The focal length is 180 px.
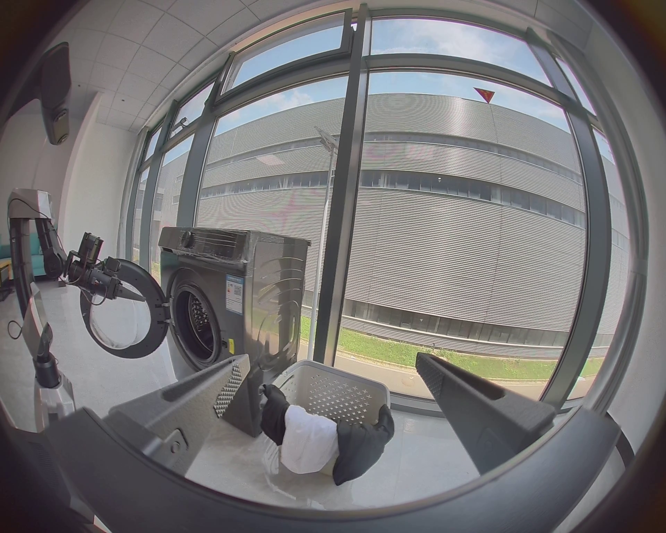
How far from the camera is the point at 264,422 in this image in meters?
0.447

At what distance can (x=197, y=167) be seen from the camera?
135.3cm

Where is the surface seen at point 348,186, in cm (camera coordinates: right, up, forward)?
(7.7, 36.8, 79.5)

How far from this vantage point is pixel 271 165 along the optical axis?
3.664 feet

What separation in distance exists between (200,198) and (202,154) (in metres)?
0.456

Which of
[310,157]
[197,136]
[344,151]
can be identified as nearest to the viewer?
[344,151]

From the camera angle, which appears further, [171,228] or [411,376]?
[411,376]

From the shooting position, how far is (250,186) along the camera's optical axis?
119.0 centimetres

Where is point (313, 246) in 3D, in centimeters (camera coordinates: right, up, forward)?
(-10.3, 10.6, 97.4)

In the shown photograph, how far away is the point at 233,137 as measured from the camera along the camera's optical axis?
49.61 inches

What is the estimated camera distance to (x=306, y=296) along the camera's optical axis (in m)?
0.953

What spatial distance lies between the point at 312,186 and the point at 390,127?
0.550m

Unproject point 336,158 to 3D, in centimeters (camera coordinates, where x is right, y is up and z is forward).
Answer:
(2.3, 60.3, 92.0)

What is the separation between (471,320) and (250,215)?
4.856ft

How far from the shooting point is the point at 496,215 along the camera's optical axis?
67.2 cm

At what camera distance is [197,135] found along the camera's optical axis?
1240mm

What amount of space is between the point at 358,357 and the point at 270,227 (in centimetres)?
95.5

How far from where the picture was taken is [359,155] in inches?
33.29

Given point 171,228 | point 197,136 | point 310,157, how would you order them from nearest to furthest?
point 171,228, point 310,157, point 197,136

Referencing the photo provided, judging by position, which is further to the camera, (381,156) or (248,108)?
(248,108)

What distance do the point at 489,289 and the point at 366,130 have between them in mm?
1039

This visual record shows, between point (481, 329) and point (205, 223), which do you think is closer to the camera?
point (481, 329)

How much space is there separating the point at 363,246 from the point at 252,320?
0.610 metres
